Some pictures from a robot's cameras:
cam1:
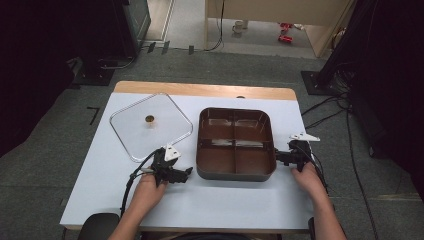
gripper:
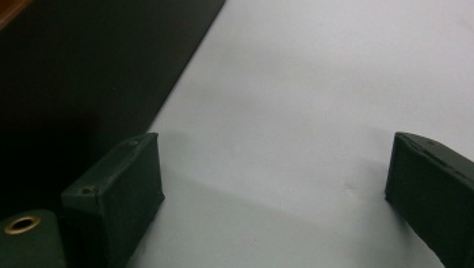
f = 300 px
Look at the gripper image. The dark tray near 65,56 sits 10 centimeters from the camera.
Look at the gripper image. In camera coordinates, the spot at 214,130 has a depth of 16 centimeters.
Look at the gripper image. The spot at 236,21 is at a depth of 20 centimeters.
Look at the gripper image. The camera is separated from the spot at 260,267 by 13 centimeters.
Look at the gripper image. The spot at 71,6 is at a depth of 10 centimeters.
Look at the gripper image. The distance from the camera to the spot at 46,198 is 9 centimeters.
